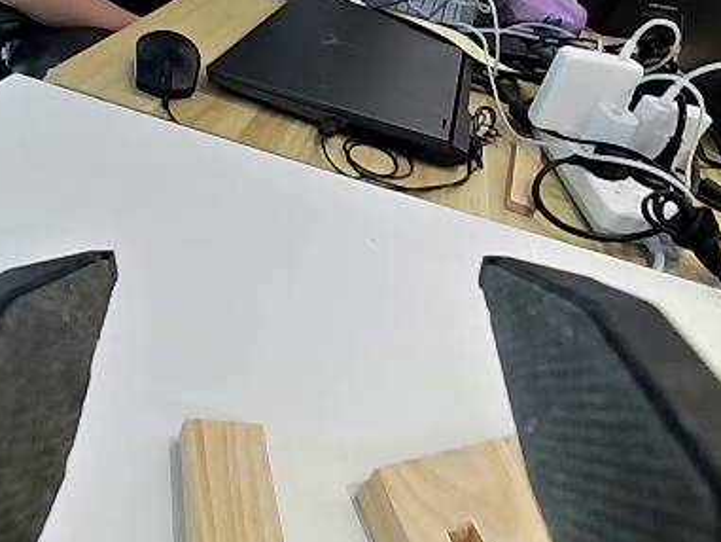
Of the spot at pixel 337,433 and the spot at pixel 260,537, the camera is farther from the spot at pixel 337,433.
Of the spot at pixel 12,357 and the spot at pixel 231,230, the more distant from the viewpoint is the spot at pixel 231,230.
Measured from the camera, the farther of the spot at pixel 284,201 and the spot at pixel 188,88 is the spot at pixel 188,88.
